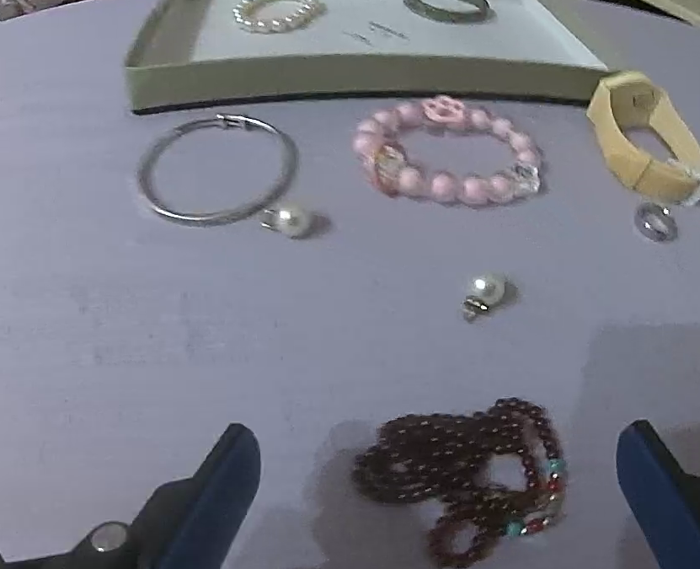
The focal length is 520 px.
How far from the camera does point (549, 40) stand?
34.3cm

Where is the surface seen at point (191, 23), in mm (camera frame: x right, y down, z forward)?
(-119, -183, 323)

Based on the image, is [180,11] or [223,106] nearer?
[223,106]

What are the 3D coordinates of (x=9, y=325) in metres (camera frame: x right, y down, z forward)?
(-0.131, 0.014, 0.165)

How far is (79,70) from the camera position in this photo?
28.6cm

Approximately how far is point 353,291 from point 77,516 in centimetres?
11.9

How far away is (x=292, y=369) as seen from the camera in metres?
0.16

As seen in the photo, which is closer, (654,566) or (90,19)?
(654,566)

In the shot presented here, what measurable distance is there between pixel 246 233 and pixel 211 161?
5.0 centimetres

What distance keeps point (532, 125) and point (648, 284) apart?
0.373ft

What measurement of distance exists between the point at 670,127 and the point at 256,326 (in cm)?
24.5

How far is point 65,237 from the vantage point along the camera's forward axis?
0.19m

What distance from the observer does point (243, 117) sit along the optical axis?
0.795 ft

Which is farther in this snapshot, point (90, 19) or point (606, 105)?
point (90, 19)

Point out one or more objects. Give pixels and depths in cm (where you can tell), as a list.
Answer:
- shallow tray (350, 72): 24.8 cm
- pink bead bracelet (447, 156)
- dark red bead necklace (472, 485)
- small ring (658, 223)
- grey cuff (447, 2): 37.4 cm
- yellow watch (649, 143)

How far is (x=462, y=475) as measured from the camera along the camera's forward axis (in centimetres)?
13.8

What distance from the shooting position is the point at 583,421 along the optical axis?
151mm

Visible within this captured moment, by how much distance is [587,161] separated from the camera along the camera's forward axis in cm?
24.2
